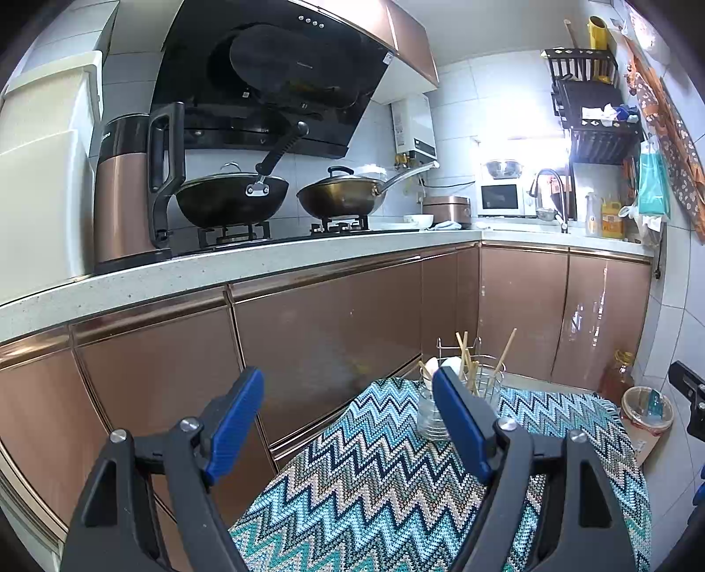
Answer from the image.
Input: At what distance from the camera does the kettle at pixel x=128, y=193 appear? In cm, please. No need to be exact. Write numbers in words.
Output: Twenty-eight centimetres.
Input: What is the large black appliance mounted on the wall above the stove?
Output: A range hood
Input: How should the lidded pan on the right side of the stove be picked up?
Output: Grip it firmly by its long side handle and keep it level so the lid doesn't slide off, taking care in case it is hot.
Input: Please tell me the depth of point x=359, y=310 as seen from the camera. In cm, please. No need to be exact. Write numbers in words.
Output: Sixty centimetres.
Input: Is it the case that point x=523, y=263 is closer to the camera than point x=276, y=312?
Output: No.
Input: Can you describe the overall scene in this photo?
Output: This is a kitchen with glossy brown cabinets, a light countertop and white tiled walls. Two pans sit on the stove beneath a black hood, and a microwave and sink are further along the counter. In the foreground, black and blue gripper jaws reach over a surface covered with a zigzag-patterned cloth.
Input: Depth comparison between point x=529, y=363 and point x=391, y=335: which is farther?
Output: Point x=529, y=363.
